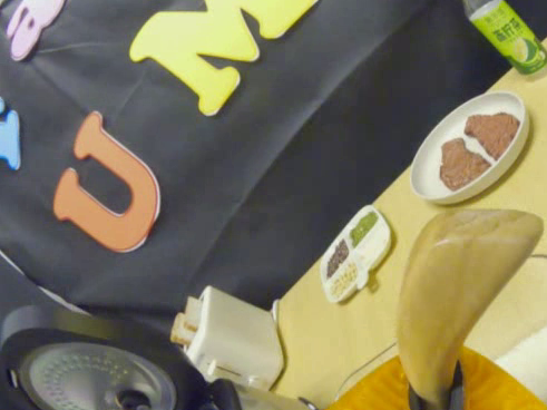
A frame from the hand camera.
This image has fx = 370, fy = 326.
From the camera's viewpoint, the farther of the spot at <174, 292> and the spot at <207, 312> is the spot at <174, 292>.
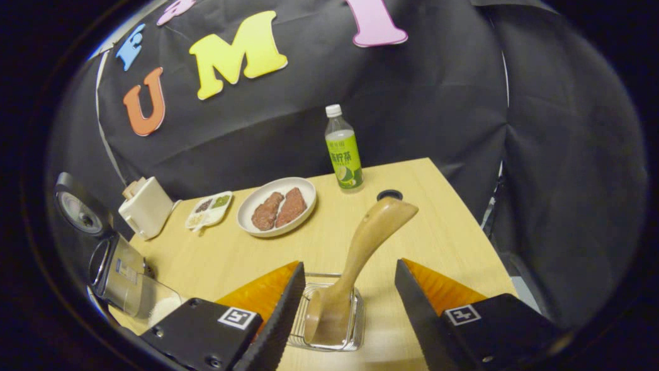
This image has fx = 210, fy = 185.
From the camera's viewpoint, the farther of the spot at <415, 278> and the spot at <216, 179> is the spot at <216, 179>.
